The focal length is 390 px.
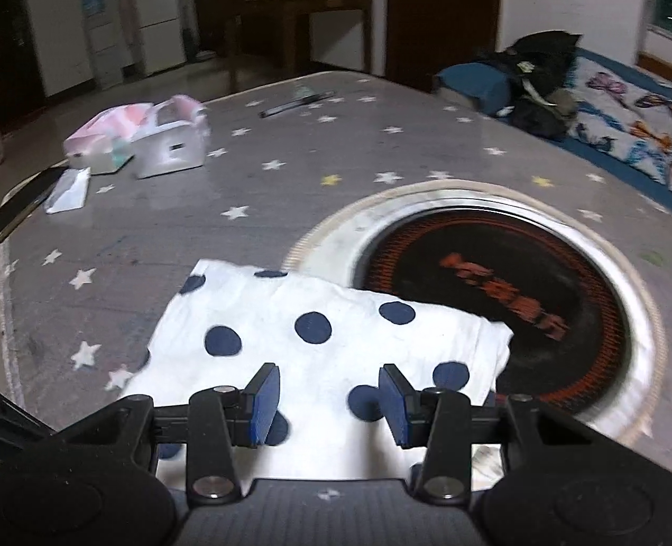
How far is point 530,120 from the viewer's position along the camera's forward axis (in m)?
1.296

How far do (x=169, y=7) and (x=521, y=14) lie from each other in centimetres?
369.2

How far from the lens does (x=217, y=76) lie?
337.9 centimetres

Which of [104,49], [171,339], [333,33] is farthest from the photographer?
[104,49]

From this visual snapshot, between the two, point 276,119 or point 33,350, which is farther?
point 276,119

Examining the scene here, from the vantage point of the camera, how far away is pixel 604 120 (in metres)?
1.295

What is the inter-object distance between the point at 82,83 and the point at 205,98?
2.027 m

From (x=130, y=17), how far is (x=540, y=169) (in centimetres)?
468.9

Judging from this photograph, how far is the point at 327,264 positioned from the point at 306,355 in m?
0.133

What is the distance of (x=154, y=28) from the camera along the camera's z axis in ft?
11.182

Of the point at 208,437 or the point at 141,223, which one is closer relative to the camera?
the point at 208,437

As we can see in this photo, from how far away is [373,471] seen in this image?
13.8 cm

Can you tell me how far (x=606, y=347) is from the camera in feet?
0.790

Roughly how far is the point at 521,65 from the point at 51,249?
5.486 ft

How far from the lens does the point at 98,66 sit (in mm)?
3407

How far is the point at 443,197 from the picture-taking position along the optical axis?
38.1 centimetres

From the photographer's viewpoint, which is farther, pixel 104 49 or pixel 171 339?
pixel 104 49

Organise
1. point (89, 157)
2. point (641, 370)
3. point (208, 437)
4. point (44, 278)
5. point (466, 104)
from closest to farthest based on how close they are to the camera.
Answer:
point (208, 437)
point (641, 370)
point (44, 278)
point (89, 157)
point (466, 104)

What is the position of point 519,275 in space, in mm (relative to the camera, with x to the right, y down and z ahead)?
(151, 1, 299)

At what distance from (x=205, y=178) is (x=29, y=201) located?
255 millimetres

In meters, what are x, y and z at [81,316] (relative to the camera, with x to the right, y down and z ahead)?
(-0.200, 0.033, 0.262)

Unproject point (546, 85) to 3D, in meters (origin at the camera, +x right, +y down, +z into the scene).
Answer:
(0.854, -0.759, 1.305)

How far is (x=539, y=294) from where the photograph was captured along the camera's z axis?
0.283 metres
